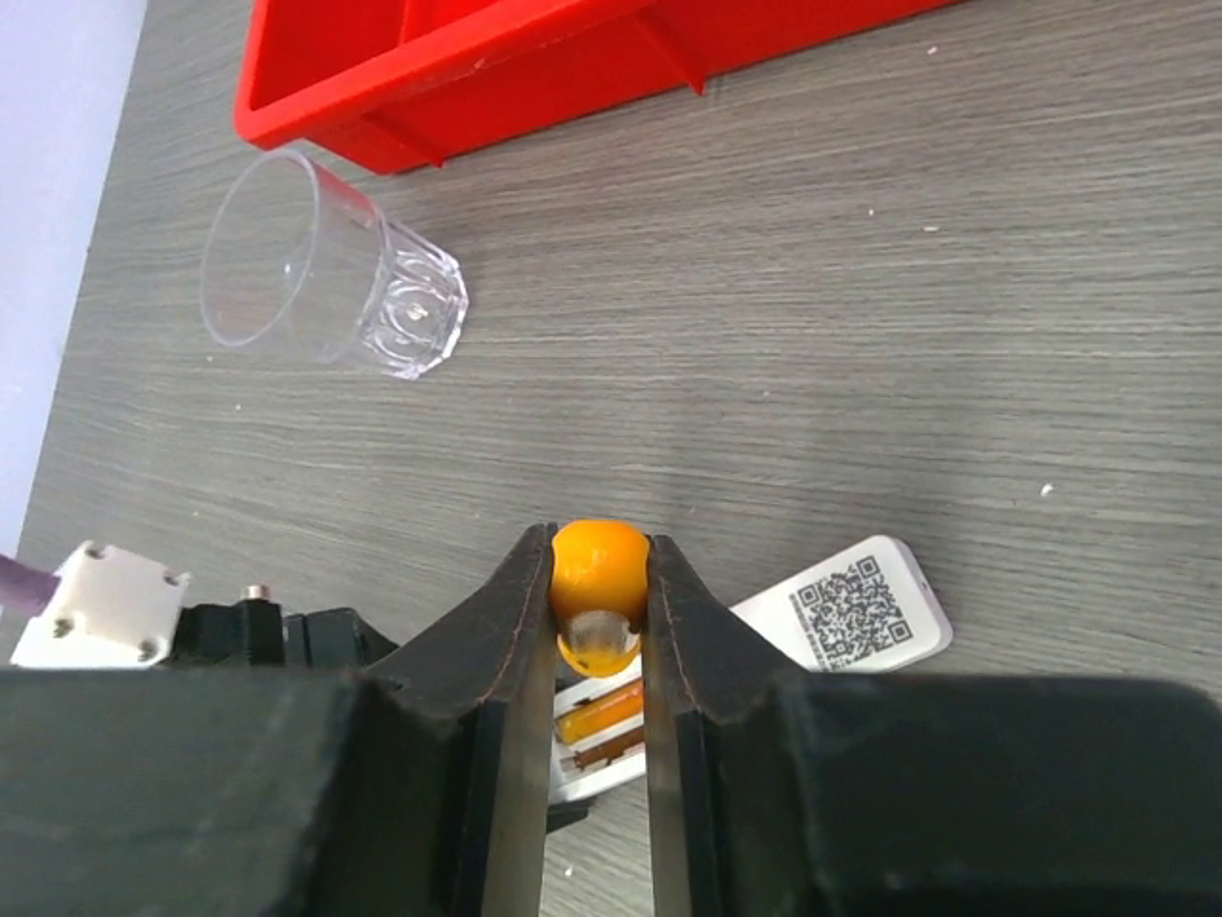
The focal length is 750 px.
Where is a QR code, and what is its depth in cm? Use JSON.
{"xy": [850, 616], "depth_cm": 21.4}
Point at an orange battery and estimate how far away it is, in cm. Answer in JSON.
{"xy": [613, 707], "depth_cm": 25.4}
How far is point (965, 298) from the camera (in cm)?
23.1
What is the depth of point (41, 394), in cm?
63.6
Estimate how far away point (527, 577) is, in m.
0.114
